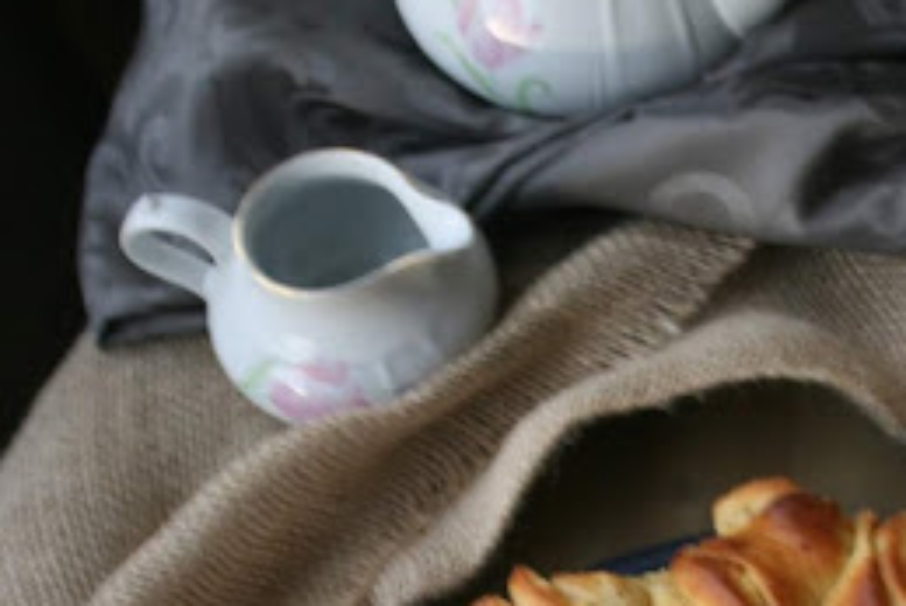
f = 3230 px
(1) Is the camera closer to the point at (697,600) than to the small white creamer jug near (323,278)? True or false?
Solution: True
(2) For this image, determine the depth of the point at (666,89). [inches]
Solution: 43.8 inches
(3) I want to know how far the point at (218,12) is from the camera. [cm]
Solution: 113.5 centimetres
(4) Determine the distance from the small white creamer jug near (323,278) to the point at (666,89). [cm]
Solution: 13.6 centimetres
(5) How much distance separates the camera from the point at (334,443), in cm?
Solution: 103.6 centimetres
